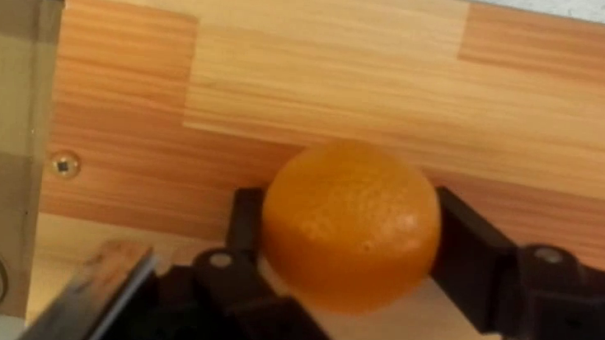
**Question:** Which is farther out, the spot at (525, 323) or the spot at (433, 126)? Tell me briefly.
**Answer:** The spot at (433, 126) is deeper.

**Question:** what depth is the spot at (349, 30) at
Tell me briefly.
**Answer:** Somewhere near 16.8 cm.

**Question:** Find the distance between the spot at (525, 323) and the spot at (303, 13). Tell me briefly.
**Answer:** About 10.1 cm.

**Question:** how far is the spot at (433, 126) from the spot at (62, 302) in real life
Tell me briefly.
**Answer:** About 11.1 cm.

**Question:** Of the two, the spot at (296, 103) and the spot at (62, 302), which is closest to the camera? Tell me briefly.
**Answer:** The closer one is the spot at (62, 302).

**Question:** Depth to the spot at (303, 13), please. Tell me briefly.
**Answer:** It's 16.6 cm away.

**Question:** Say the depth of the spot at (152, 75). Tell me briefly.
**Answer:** I'd say 16.5 cm.

